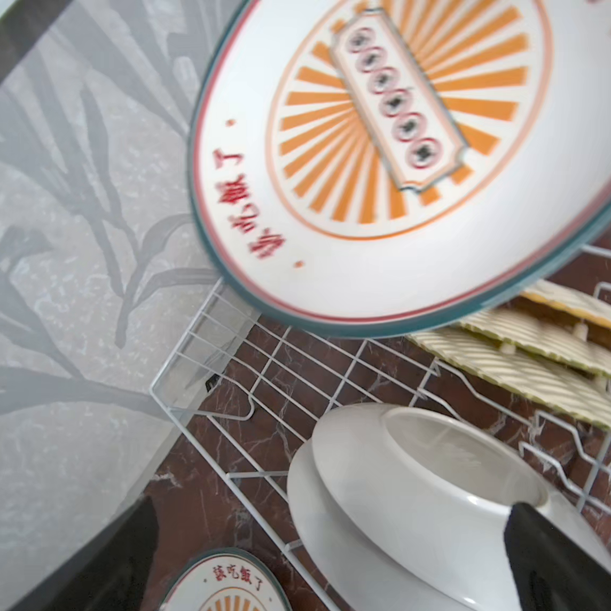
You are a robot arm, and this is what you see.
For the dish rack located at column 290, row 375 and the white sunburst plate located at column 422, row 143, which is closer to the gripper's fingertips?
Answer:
The white sunburst plate.
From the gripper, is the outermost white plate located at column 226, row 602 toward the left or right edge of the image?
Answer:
Left.
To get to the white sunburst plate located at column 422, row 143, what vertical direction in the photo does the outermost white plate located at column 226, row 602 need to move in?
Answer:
Up.
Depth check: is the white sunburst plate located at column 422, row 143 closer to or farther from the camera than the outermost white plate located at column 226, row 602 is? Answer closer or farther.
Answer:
Closer.
